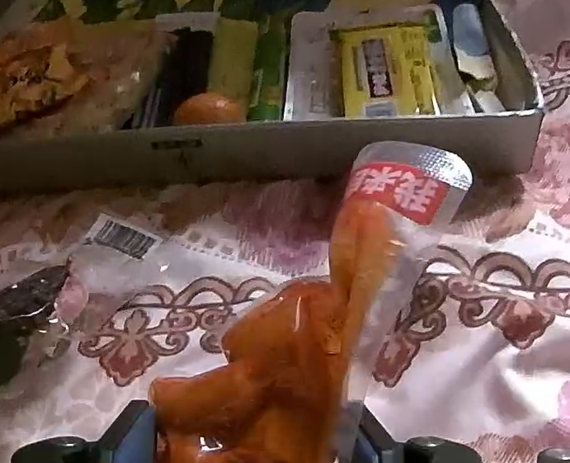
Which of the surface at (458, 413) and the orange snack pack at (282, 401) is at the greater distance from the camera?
the surface at (458, 413)
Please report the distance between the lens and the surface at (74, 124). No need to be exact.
291 millimeters
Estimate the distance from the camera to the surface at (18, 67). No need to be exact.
320 millimeters
